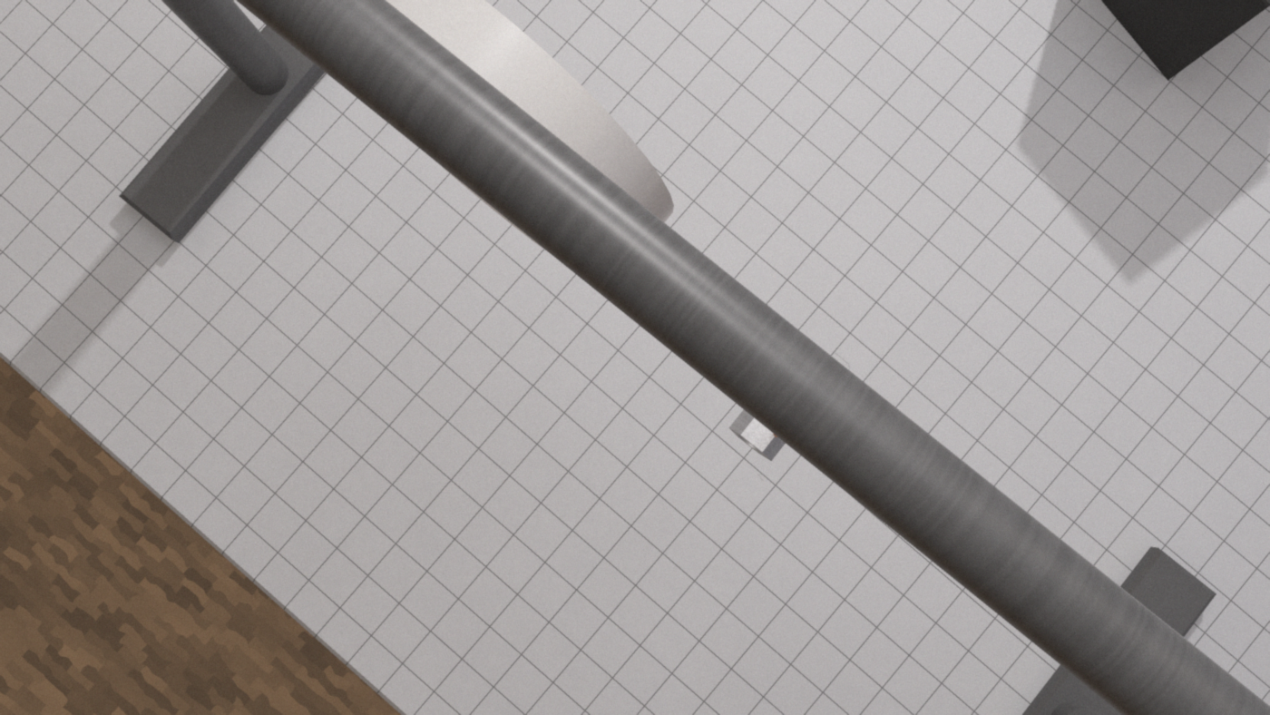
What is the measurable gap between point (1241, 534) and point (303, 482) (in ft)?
1.305

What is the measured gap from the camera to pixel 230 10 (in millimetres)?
459

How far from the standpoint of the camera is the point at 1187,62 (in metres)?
0.525

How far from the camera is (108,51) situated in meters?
0.548

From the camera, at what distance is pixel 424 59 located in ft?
0.794

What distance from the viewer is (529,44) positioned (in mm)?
261

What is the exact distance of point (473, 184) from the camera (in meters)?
0.245

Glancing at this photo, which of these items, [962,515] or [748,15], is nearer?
[962,515]

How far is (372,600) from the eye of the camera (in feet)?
1.728

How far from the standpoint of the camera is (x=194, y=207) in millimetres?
531

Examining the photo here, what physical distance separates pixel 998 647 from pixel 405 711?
0.818 feet

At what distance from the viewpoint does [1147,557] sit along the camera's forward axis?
521 millimetres

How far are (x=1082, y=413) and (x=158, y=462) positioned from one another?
0.394m

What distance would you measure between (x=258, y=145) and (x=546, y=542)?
0.211 metres

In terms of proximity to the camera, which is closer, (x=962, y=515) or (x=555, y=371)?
(x=962, y=515)

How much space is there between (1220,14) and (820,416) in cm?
34.7

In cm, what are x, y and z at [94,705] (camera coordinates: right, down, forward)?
(-51.2, 33.0, 118.6)

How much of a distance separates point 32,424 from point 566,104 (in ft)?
3.640

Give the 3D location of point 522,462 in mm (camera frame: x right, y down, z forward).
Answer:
(-48, 45, 532)

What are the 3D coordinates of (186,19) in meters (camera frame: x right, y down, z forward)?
(-0.159, -0.120, 0.445)
